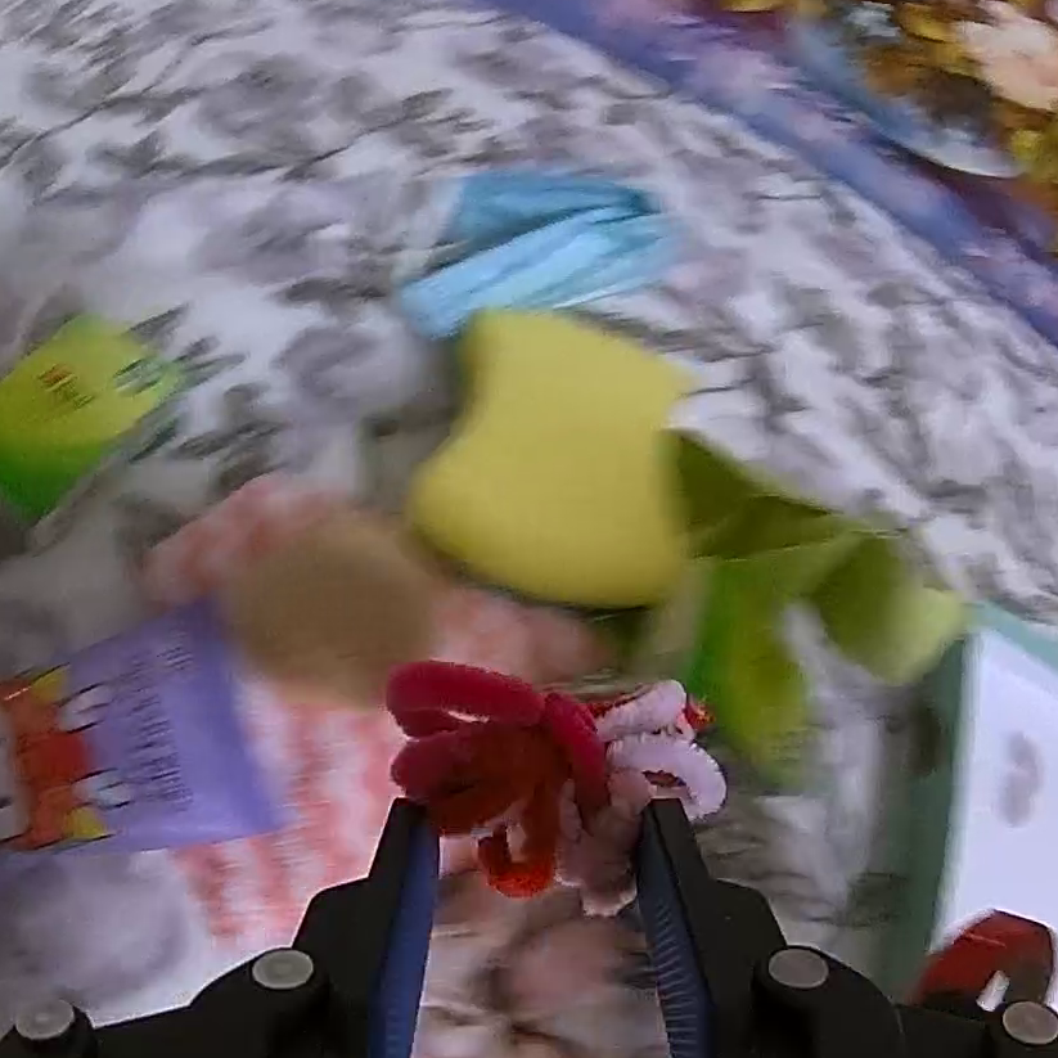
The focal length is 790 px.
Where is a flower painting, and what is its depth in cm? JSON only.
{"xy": [999, 17], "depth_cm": 27.7}
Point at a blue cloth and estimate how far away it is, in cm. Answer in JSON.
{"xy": [529, 238], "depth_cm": 23.1}
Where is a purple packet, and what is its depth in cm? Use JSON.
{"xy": [121, 748], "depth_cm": 17.0}
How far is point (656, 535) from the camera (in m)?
0.218
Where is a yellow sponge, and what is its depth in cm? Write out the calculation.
Position in the image: (549, 494)
Edge pixels: (457, 424), (676, 501)
Apparent span = √((676 - 457)² + (501 - 424)²) = 232 px
Actual span ≈ 6.6 cm
Distance from the camera = focal length · actual span / apparent span = 790 · 6.6 / 232 = 22.5 cm
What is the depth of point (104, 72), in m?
0.264
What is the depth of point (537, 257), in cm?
23.5
